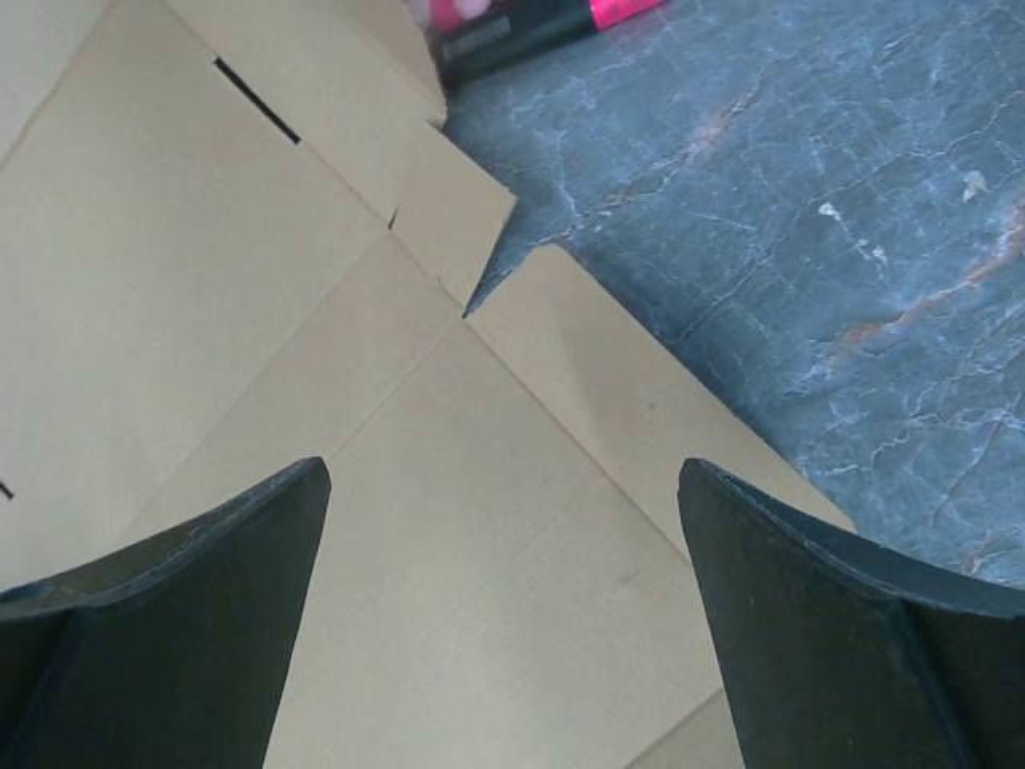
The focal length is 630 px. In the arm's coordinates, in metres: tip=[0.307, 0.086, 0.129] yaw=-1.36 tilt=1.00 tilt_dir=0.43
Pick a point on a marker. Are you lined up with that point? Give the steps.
Marker: pixel (518, 31)
Spot straight below the gripper: (593, 462)
Gap right in the image ≈ -0.025 m
Gap up in the image ≈ 0.183 m
Image right, in the arm's axes = (cos(yaw), sin(yaw)) = (cos(-1.36), sin(-1.36)) = (0.209, -0.978)
Image up, in the arm's axes = (-sin(yaw), cos(yaw)) = (0.978, 0.209)
Move = gap right × image right + gap up × image up = -0.025 × (0.209, -0.978) + 0.183 × (0.978, 0.209) = (0.174, 0.063) m
Target = tip + move = (0.307, 0.086) + (0.174, 0.063) = (0.481, 0.149) m
Length of the move = √(0.174² + 0.063²) = 0.185 m
Lined up (within 0.02 m)? 0.185 ≥ 0.02, so no
